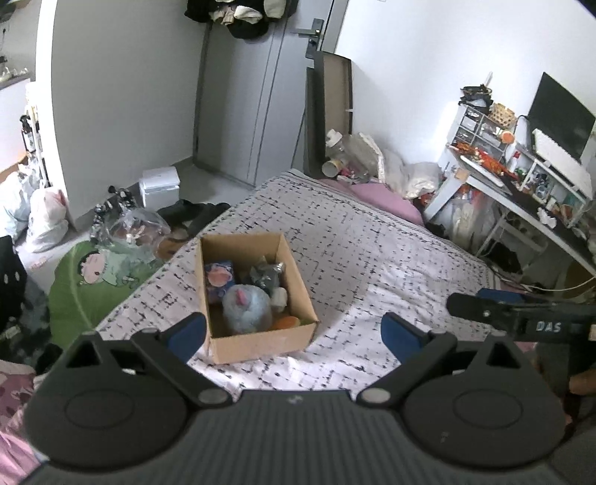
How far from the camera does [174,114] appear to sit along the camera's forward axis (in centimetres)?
136.6

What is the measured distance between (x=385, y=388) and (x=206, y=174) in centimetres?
181.6

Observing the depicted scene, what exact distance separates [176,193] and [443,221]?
1.344m

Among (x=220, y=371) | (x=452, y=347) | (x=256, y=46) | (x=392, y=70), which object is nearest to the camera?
(x=452, y=347)

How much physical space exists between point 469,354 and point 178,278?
1.653 feet

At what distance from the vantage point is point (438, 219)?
48.59 inches

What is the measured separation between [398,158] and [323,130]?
363mm

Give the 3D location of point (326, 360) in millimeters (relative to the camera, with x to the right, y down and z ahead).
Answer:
(53, 184, 431)

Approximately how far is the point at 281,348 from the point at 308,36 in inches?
51.41

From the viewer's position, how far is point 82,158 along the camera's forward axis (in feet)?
3.123

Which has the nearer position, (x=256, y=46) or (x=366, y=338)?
(x=366, y=338)

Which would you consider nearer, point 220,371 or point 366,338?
point 220,371

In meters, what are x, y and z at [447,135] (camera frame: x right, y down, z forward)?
(0.669, -0.498, 1.010)

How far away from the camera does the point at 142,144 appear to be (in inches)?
49.93

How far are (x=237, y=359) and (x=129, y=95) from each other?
131.2 centimetres

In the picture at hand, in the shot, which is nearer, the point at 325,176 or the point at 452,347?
the point at 452,347

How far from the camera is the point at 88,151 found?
971mm

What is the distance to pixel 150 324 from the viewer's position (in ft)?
1.348

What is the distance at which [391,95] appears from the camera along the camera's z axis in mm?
1041

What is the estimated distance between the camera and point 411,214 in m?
0.860

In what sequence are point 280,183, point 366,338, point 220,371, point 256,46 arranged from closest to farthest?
point 220,371 → point 366,338 → point 280,183 → point 256,46

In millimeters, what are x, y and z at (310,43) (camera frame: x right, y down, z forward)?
(74, -962, 1036)

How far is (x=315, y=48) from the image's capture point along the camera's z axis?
104.5 centimetres
